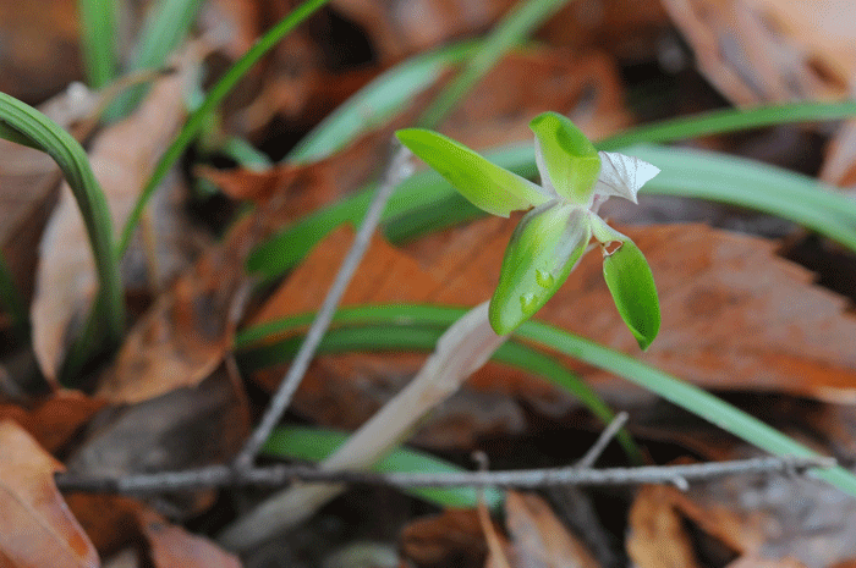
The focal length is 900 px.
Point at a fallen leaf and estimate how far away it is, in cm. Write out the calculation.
Pixel: (121, 194)
Opposite edges: (33, 348), (195, 43)
Span in pixels = √((195 - 33)² + (348 - 43)²) = 345 px
Physical span ≈ 6.8 cm
Distance = focal length · physical span / span in pixels = 900 · 6.8 / 345 = 17.7 cm
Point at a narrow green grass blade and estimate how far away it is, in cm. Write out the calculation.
Pixel: (412, 342)
Opposite edges: (243, 331), (629, 434)
Span in pixels = √((629 - 243)² + (434 - 331)²) = 400 px
Physical span ≈ 7.3 cm
Distance = focal length · physical span / span in pixels = 900 · 7.3 / 400 = 16.4 cm
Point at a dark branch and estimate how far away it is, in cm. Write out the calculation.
Pixel: (435, 481)
Opposite edges: (56, 481), (833, 463)
Span in pixels = √((833 - 56)² + (481 - 463)²) = 777 px
Physical span ≈ 12.7 cm
Distance = focal length · physical span / span in pixels = 900 · 12.7 / 777 = 14.7 cm
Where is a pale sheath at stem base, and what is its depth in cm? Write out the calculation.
Pixel: (378, 429)
Opposite edges: (231, 549), (490, 329)
Span in pixels = √((490 - 231)² + (549 - 329)²) = 340 px
Physical span ≈ 5.3 cm
Distance = focal length · physical span / span in pixels = 900 · 5.3 / 340 = 14.0 cm
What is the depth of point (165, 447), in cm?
16.7
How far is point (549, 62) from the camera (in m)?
0.239
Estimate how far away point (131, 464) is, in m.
0.163
